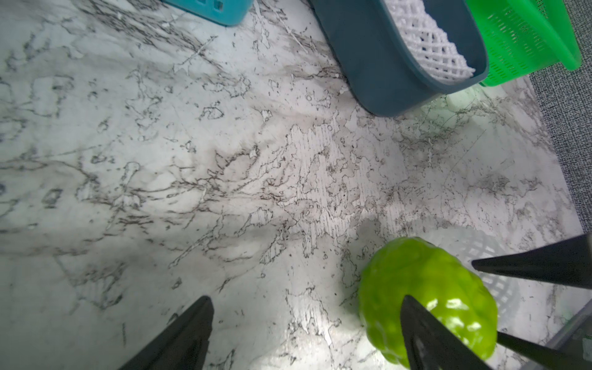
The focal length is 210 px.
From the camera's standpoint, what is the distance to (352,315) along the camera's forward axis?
15.3 centimetres

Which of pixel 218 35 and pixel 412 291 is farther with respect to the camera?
pixel 218 35

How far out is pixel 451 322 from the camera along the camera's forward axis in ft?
0.341

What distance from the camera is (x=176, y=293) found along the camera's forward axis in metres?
0.109

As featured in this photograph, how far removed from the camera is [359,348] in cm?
15.0

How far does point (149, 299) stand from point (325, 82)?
0.196 meters

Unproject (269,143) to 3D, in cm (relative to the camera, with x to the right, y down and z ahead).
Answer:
(-2.4, -3.1, 15.2)

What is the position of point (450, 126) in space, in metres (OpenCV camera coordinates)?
(0.200, -0.078, 0.278)

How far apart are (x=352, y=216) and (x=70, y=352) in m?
0.171

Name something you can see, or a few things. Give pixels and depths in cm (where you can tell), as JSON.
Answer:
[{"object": "net", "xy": [499, 288]}, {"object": "fruit", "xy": [426, 288], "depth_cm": 10.7}]

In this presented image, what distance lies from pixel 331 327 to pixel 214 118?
0.156 metres

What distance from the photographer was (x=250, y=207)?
0.447ft

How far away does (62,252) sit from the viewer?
9.3cm

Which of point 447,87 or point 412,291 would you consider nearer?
point 412,291

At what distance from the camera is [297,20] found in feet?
0.632

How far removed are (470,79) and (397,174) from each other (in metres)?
0.097

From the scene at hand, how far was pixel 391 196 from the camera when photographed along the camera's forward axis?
0.198m

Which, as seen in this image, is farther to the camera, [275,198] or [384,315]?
[275,198]
